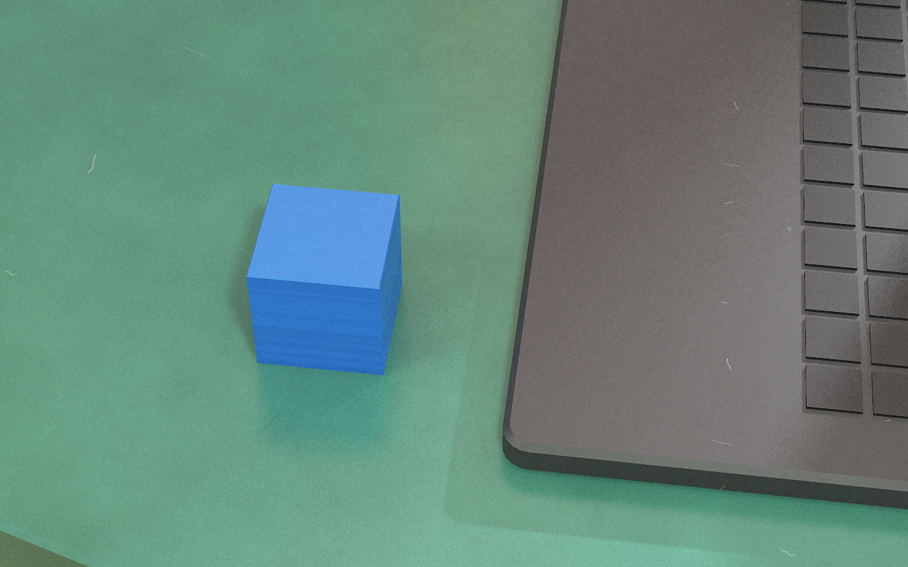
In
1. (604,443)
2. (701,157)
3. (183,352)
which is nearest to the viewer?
(604,443)

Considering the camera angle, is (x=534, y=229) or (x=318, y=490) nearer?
(x=318, y=490)

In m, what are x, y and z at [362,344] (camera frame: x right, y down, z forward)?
(-0.027, 0.018, 0.512)

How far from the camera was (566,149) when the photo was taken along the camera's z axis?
572mm

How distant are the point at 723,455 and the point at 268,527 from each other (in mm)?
128

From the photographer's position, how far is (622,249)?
54.1cm

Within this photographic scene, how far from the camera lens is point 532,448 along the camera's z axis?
1.606 feet

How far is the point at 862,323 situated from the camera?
52.0 centimetres

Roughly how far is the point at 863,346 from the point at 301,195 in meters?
0.173

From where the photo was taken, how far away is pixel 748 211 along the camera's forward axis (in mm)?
553

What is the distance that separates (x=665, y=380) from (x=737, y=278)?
4.8cm

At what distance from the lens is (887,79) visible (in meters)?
0.595

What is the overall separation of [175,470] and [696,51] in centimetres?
23.9

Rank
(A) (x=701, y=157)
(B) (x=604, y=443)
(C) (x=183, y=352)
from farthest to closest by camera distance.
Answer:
1. (A) (x=701, y=157)
2. (C) (x=183, y=352)
3. (B) (x=604, y=443)

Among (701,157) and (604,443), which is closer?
(604,443)

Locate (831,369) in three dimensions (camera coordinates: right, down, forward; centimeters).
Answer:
(11.0, 2.5, 50.7)

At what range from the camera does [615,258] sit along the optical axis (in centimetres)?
53.9

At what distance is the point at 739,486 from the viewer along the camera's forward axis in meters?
0.489

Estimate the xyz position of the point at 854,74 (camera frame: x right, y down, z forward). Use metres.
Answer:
(0.138, -0.072, 0.599)

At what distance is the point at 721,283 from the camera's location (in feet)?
1.744

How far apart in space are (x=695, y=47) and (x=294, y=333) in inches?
7.46

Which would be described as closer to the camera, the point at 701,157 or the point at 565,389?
the point at 565,389

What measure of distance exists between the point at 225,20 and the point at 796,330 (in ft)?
0.808
